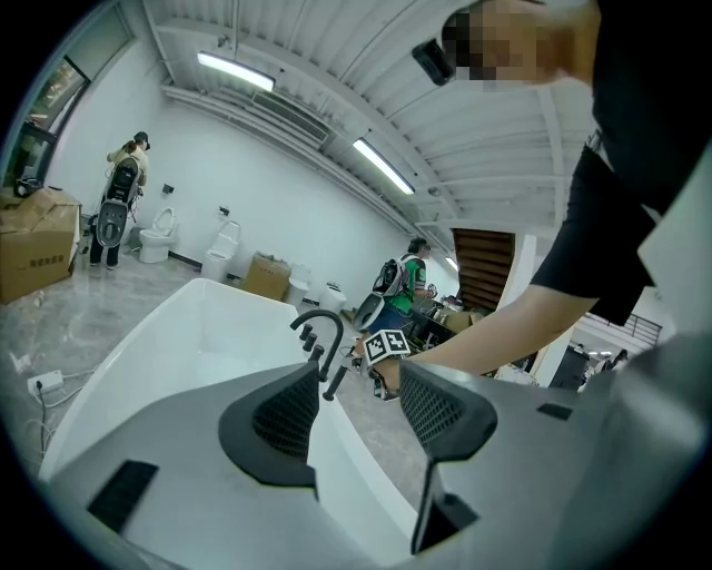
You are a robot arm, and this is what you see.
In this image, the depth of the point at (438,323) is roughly 2.18 meters.
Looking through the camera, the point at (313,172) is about 2.84 meters away.
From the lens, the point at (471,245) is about 3.10 meters away.
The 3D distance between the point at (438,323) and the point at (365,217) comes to 2.72 meters.
